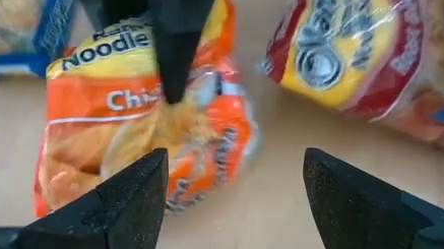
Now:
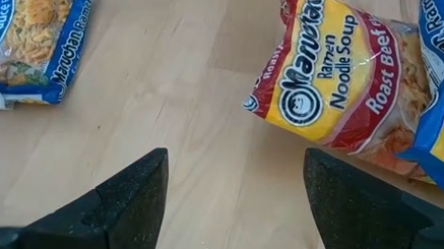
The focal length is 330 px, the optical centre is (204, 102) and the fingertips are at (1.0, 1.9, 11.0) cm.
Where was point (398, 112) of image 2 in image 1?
[426, 72]
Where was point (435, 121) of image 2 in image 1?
out of view
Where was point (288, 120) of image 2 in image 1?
[305, 83]
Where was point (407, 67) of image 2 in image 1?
[434, 24]
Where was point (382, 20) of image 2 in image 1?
out of view
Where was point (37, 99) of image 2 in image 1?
[23, 70]
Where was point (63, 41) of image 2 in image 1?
[50, 7]
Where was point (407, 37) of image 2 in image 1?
out of view
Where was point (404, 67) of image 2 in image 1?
[430, 24]
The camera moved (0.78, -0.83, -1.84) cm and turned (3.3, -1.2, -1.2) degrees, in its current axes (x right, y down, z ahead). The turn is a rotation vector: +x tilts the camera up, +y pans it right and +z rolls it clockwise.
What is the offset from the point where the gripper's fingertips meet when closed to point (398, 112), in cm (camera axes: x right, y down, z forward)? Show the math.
In image 1: (426, 72)
Lens distortion: small
Corrected for the turn = (426, 72) rotated by (-3.3, 1.2, 1.2) degrees = (436, 96)
Disparity in x = 436 - 398 = 38 px
Pixels from centre = 436 - 204 = 232 px
Depth = (focal length * move right - pixels from centre * move ahead) / disparity = (330 * 0.78 - 232 * (-1.84)) / 38 = (257.4 - (-426.88)) / 38 = 684.28 / 38 = 18.0 cm
Right of the camera = (x - centre x) * depth / focal length = (398 - 204) * 18.0 / 330 = 10.6 cm
Down from the camera = (y - centre y) * depth / focal length = (112 - 102) * 18.0 / 330 = 0.5 cm
Offset = (right, down, depth) - fingertips = (10.6, 0.5, 18.0) - (1.0, 1.9, 11.0) = (9.6, -1.4, 7.0) cm
Between the fingers? no
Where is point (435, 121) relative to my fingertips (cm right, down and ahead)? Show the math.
In image 1: out of view, so can't triangulate
Estimated depth: about 14.0 cm
Right of the camera = (x - centre x) * depth / focal length = (435 - 204) * 14.0 / 330 = 9.8 cm
Down from the camera = (y - centre y) * depth / focal length = (121 - 102) * 14.0 / 330 = 0.8 cm
Offset = (right, down, depth) - fingertips = (9.8, 0.8, 14.0) - (1.0, 1.9, 11.0) = (8.8, -1.1, 3.0) cm
Between the fingers? no
